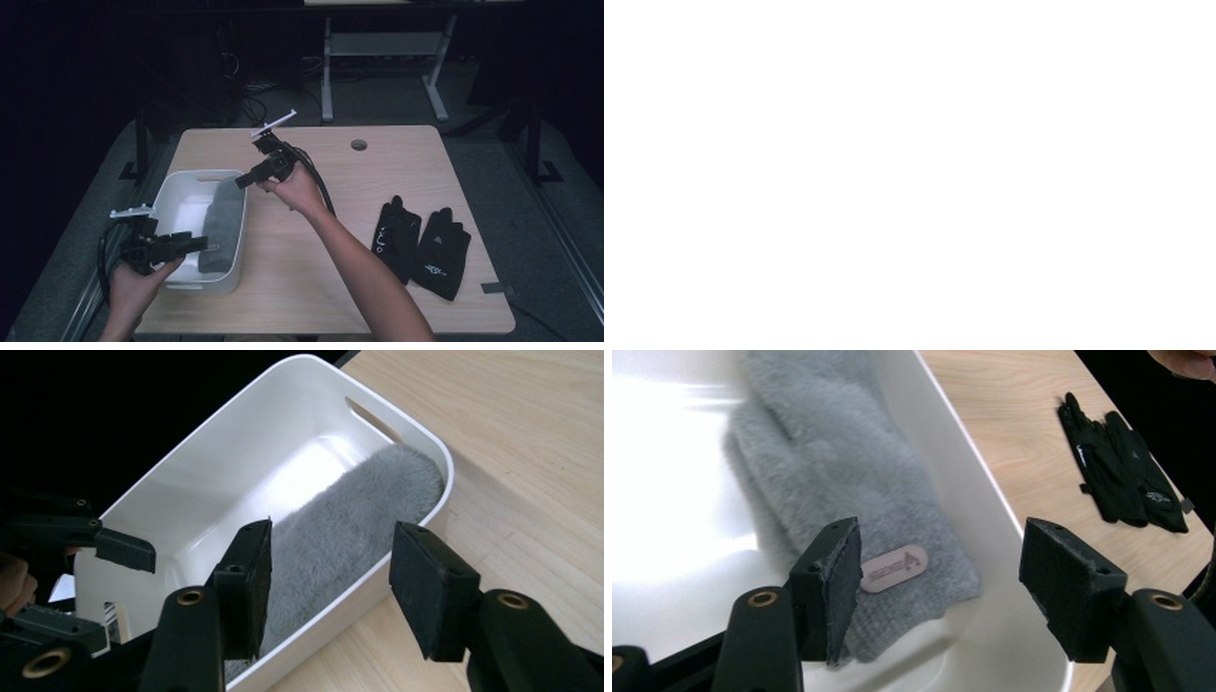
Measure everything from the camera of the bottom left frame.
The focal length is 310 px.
As for the white bin at x=235, y=471 and the grey fuzzy glove at x=342, y=527, the farther away is the white bin.
From the look of it, the spot at pixel x=144, y=630 is 11.3 inches from the camera.
Measured point to point, the grey fuzzy glove at x=342, y=527 and the white bin at x=235, y=471 are 6.0 inches apart.
When the spot at pixel x=171, y=608 and the spot at pixel x=554, y=440 are compared by camera distance, the farther is the spot at pixel x=554, y=440.
The segment joining the spot at pixel x=505, y=437 and the spot at pixel x=144, y=630 has a length of 14.2 inches.
Looking through the camera, the spot at pixel x=372, y=665 is about 8.9 inches away.
The camera is separated from the spot at pixel x=505, y=437 by 10.1 inches.
